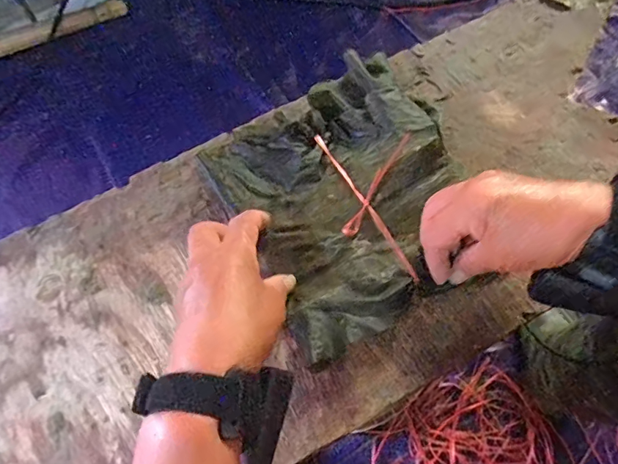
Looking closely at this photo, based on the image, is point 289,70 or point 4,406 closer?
point 4,406

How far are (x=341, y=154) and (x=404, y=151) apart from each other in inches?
2.39

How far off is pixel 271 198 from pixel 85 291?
178 millimetres

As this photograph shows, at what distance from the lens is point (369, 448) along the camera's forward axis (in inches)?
26.71

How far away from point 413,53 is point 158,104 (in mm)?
728

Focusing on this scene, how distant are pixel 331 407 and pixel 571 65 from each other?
41.3 cm

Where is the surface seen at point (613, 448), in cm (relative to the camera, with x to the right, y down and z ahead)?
(44.8, 31.8, 63.2)

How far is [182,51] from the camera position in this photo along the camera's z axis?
1.095 m

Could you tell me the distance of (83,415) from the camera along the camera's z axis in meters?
0.362

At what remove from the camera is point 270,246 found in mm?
377

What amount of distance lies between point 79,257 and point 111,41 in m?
0.843

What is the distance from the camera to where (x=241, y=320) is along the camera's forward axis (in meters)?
0.279

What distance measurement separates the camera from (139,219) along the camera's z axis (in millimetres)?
426

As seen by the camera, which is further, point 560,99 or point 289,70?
point 289,70

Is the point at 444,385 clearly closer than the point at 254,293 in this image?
No

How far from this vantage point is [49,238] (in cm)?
43.0

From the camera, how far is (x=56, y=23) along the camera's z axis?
1.080 meters

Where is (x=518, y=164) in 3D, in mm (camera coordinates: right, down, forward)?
(195, -63, 407)

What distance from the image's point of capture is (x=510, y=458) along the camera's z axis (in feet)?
2.118

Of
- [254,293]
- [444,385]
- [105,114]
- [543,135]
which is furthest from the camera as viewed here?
[105,114]

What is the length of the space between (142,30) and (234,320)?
1025mm

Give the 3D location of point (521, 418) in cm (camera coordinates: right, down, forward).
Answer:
(32.5, 28.5, 66.7)

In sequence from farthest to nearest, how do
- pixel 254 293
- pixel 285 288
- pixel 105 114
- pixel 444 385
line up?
pixel 105 114 → pixel 444 385 → pixel 285 288 → pixel 254 293
